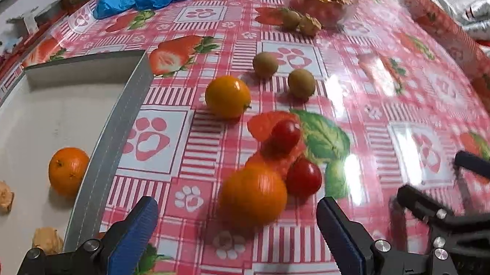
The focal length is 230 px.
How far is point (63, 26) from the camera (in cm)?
27.8
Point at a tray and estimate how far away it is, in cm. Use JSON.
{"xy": [59, 105], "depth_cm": 19.8}
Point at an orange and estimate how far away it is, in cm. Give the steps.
Location: (227, 93)
Endpoints: (212, 81), (243, 112)
Size in the image = sqrt((243 - 212)^2 + (112 - 81)^2) = 44 px
True size ≈ 3.5 cm
Depth = focal length * true size / size in the image = 230 * 3.5 / 44 = 18.3 cm
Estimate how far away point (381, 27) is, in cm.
32.2
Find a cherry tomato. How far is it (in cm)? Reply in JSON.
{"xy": [305, 177], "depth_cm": 13.5}
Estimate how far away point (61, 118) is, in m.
0.186
